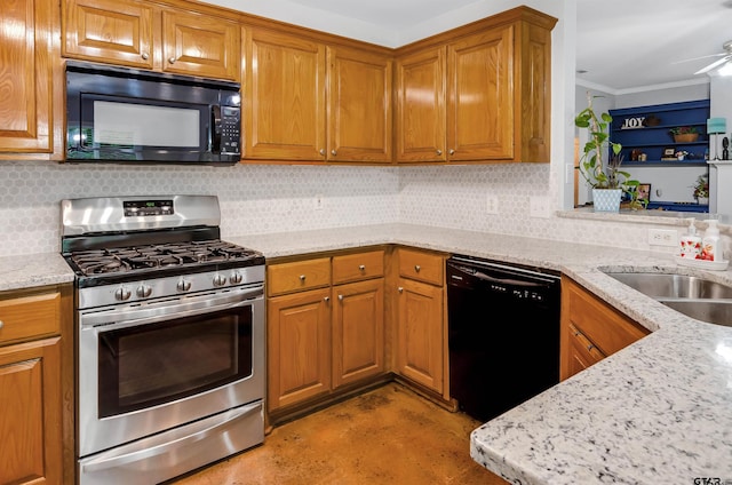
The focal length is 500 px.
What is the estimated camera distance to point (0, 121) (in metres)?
1.97

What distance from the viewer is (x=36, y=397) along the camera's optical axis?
185 centimetres

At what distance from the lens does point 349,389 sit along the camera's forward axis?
9.58 feet

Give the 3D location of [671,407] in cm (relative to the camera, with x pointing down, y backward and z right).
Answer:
(26, -80, 49)

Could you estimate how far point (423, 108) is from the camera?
314 centimetres

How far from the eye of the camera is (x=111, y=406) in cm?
199

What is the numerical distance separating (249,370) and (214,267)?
537 millimetres

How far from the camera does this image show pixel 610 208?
2758 millimetres

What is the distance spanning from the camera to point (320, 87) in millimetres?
2949

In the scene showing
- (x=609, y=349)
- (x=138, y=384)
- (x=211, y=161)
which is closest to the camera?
(x=609, y=349)

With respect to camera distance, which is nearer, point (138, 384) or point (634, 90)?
point (138, 384)

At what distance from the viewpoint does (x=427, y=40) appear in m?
3.05

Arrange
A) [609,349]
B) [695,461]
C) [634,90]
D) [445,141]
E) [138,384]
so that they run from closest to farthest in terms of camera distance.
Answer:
[695,461]
[609,349]
[138,384]
[445,141]
[634,90]

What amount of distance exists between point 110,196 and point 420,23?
2.22 meters

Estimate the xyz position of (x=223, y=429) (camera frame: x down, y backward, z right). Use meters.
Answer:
(0.85, -2.29, -0.65)

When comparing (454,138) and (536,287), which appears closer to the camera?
(536,287)

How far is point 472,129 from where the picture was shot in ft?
9.31

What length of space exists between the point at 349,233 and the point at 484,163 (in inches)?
36.0

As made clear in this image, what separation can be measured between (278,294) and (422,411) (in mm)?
1054

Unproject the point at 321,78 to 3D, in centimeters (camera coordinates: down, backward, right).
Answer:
(-97, -295, -26)

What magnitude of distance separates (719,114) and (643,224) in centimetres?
551

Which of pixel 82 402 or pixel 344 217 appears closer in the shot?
pixel 82 402

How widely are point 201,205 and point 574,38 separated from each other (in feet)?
7.58
